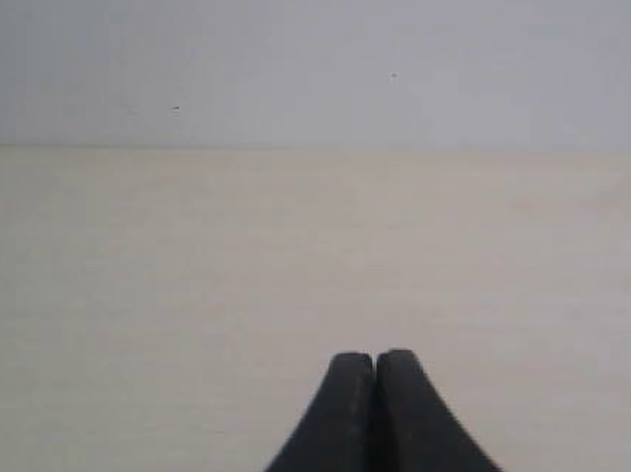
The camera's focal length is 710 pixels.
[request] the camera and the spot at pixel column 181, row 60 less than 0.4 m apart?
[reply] no
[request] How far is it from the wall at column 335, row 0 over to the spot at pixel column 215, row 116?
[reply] approx. 0.162 m
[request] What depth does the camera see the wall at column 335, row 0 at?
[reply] approx. 0.637 m
